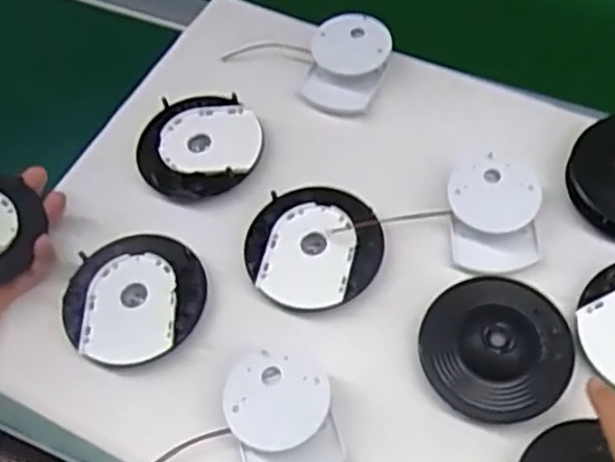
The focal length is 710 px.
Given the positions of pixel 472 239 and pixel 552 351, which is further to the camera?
pixel 472 239

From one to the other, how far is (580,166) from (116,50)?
433 mm

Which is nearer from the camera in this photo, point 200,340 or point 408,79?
point 200,340

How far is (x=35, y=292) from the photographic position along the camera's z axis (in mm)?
522

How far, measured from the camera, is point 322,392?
43.9 centimetres

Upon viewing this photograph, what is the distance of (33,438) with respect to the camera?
1.579 ft

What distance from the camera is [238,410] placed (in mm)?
435

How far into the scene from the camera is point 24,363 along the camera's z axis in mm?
514

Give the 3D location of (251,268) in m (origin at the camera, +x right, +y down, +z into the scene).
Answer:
(-0.037, 0.026, 0.498)

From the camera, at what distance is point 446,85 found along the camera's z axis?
58.4 centimetres

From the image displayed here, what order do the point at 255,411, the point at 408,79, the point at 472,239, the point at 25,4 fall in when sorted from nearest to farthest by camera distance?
the point at 255,411 < the point at 472,239 < the point at 408,79 < the point at 25,4

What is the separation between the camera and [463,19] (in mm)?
924

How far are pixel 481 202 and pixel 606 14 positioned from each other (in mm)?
524

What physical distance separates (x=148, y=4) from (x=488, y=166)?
1.197 ft

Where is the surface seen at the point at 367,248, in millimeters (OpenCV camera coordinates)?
(43, 12, 501)

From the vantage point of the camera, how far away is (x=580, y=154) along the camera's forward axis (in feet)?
1.681

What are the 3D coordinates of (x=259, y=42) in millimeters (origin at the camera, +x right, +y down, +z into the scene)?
(-40, -162, 617)

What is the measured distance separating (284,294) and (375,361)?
0.077 meters

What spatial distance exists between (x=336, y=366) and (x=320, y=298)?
1.83 inches

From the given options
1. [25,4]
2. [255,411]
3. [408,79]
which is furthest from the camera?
[25,4]

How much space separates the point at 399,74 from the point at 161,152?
0.203m

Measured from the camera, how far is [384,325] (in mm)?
478

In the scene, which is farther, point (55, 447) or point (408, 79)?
point (408, 79)
